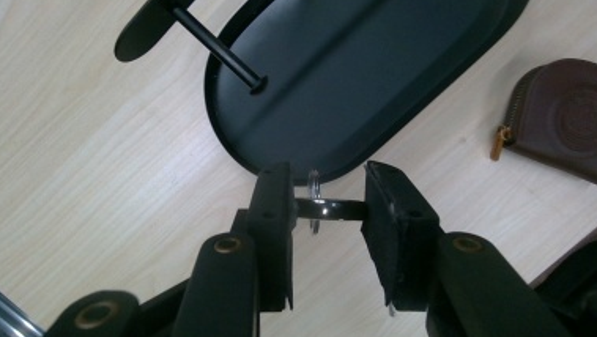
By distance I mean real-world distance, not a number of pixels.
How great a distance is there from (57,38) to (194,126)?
13.5 centimetres

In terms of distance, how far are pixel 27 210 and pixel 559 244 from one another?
0.492m

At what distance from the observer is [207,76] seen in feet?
0.921

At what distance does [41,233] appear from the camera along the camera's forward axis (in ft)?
1.007

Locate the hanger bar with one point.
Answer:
(147, 32)

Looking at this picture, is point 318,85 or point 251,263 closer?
point 251,263

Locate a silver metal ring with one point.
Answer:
[314,200]

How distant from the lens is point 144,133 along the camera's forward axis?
0.980 ft

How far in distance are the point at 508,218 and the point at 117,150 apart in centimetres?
36.0

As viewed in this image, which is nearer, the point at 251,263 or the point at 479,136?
the point at 251,263

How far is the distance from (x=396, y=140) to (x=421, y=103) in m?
0.039

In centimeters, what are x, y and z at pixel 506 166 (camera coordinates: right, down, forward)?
(18.9, -0.2, 31.0)

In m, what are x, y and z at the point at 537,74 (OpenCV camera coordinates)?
(0.193, -0.076, 0.275)

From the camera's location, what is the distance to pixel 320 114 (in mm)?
300

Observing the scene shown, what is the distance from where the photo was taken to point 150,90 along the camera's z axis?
0.965 feet

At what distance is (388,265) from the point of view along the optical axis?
84mm

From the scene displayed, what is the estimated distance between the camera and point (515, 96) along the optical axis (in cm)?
29.1

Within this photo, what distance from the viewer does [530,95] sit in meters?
0.276
